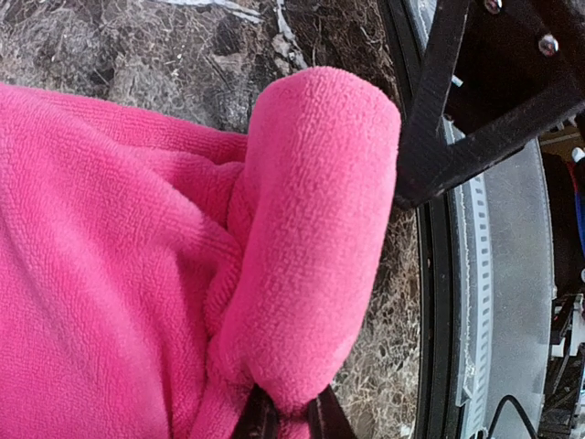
Question: I want to know how far the point at (120,291) is from the camera.
A: 8.1 cm
B: 2.2 cm
C: 4.2 cm
Answer: A

Question: For this image, determine the depth of the point at (303,382).
A: 6.9 cm
B: 4.2 cm
Answer: A

Question: How far away does the point at (201,348) sit from the point where this was shot?
A: 4.3 cm
B: 9.0 cm
C: 19.1 cm
Answer: B

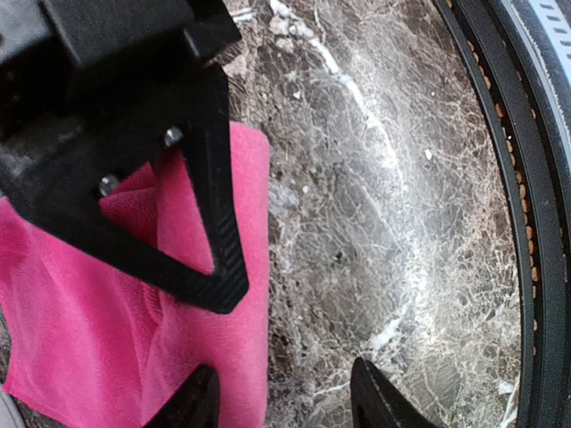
Question: I want to know how far the point at (492,103) is from the camera.
A: 7.6 cm
B: 23.5 cm
C: 13.4 cm
D: 41.5 cm
Answer: C

Question: For this image, determine the depth of the point at (196,264).
A: 9.9 cm
B: 5.6 cm
C: 3.1 cm
Answer: A

Question: How far away does the point at (227,223) sit from the point where this was shot?
A: 9.9 cm
B: 6.9 cm
Answer: A

